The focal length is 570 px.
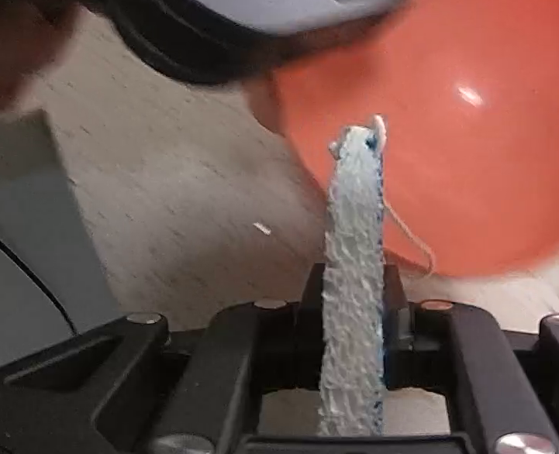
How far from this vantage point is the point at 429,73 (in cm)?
22.9

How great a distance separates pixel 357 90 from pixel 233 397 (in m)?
0.164

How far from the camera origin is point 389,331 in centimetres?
9.9

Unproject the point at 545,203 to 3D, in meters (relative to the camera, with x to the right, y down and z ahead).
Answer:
(0.102, -0.007, 0.208)

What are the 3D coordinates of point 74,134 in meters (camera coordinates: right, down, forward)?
(-0.103, -0.043, 0.273)

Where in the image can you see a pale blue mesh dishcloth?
(353, 244)

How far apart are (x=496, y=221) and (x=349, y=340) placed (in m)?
0.139

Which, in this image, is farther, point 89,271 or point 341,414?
point 89,271

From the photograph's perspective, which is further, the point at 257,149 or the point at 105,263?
the point at 257,149

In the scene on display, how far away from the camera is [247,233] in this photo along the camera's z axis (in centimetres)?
25.5

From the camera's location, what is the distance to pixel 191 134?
28.3 cm

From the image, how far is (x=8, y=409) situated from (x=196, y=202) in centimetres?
19.7

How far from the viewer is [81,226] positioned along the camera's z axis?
0.265 meters

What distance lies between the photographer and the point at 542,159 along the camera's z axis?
0.215 m

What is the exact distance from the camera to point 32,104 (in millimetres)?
280

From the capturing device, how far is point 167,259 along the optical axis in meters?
0.243

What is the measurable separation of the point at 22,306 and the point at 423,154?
0.195 meters

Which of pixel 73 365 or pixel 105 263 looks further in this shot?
pixel 105 263
